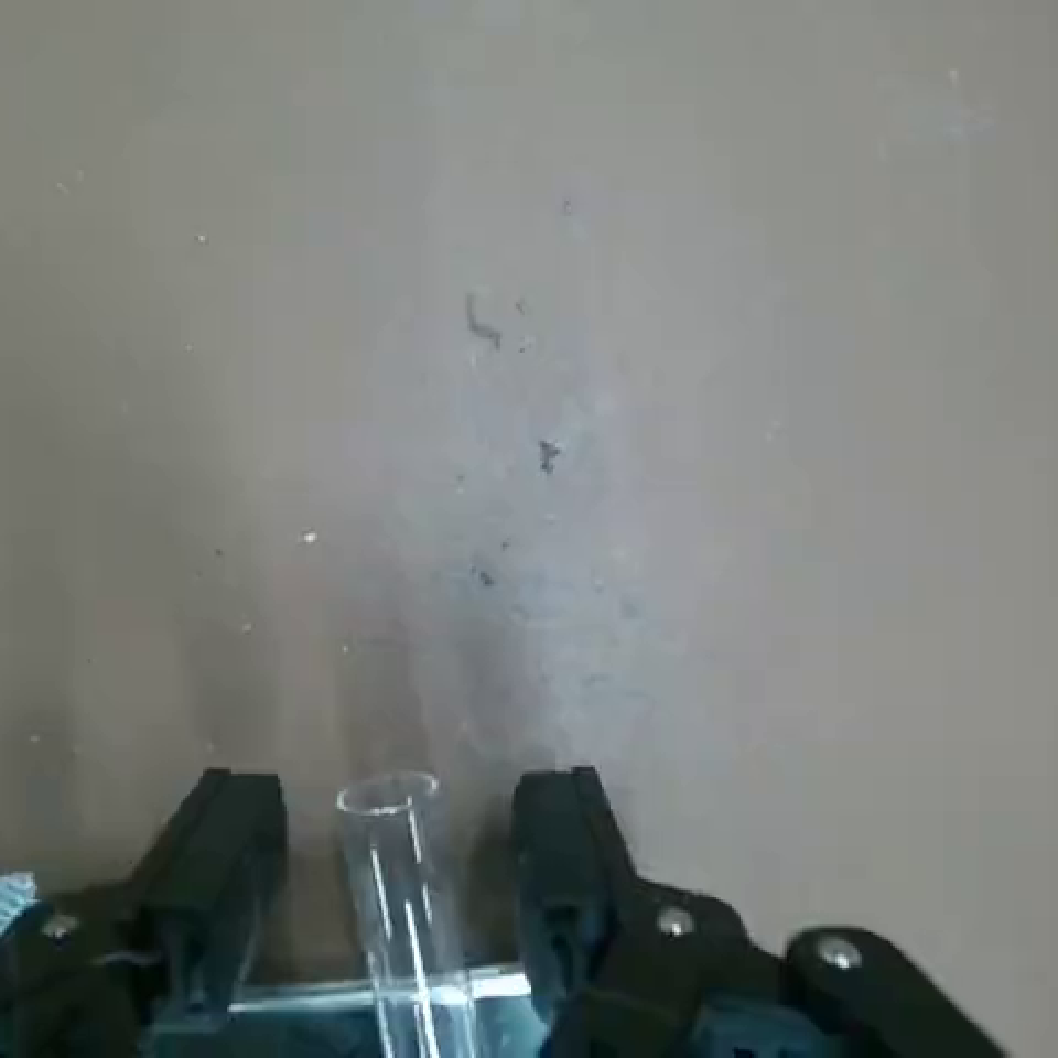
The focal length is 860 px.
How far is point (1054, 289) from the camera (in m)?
0.207
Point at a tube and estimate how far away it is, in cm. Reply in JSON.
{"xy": [402, 893], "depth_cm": 18.4}
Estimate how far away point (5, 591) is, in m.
0.190
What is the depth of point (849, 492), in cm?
19.9
